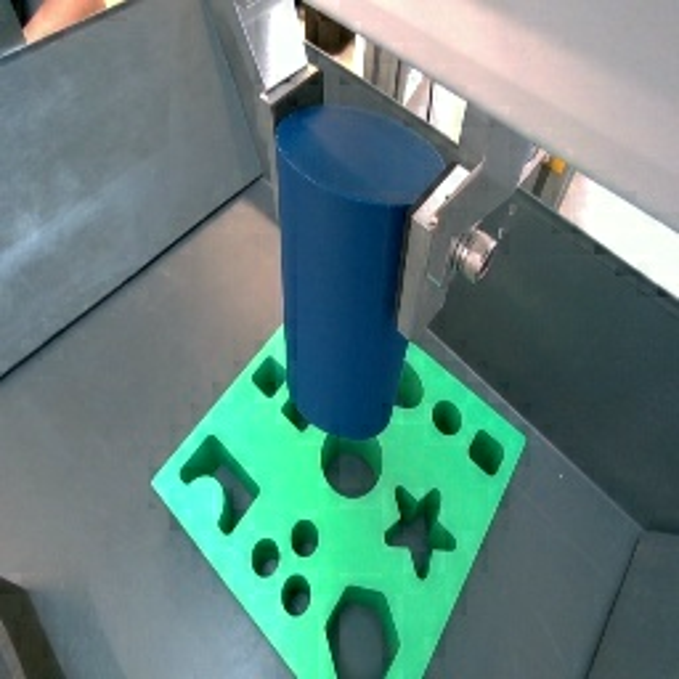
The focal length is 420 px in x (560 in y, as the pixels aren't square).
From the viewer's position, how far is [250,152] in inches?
23.02

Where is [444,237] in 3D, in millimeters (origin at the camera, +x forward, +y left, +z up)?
(112, -31, 21)

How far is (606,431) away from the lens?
0.375 m

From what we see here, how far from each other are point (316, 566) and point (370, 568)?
40 mm

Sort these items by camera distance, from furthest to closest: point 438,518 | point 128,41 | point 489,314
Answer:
point 128,41
point 489,314
point 438,518

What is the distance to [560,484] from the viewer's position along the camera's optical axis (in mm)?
399

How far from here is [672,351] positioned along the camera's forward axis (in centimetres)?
31.5

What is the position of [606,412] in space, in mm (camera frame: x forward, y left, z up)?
(369, -247, -49)

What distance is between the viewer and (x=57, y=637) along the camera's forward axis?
1.087 feet

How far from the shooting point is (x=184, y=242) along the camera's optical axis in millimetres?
534

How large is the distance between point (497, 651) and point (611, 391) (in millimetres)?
193

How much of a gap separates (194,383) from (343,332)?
1.104 feet

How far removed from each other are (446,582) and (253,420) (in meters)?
0.187

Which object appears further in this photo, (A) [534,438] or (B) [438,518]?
(A) [534,438]

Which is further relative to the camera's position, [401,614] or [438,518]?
[438,518]

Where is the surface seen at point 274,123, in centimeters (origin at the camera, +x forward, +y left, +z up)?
(13.4, 1.9, 5.3)

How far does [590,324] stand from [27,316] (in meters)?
0.561

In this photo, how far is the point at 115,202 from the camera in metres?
0.490

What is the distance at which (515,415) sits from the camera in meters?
0.431

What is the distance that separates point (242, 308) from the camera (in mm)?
487

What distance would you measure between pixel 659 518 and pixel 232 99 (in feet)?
1.972

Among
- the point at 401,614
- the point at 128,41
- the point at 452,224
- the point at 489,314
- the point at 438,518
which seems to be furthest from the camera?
the point at 128,41

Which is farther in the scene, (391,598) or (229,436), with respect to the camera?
(229,436)
